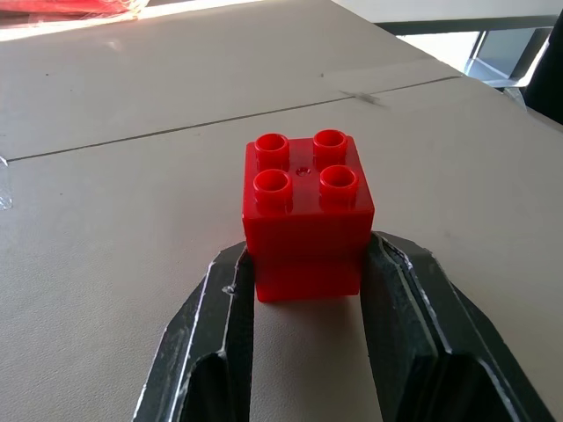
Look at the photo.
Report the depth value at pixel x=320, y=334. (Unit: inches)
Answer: About 3.7 inches.
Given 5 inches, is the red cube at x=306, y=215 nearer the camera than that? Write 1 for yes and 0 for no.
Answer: 1
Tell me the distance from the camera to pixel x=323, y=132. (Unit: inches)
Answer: About 3.7 inches.
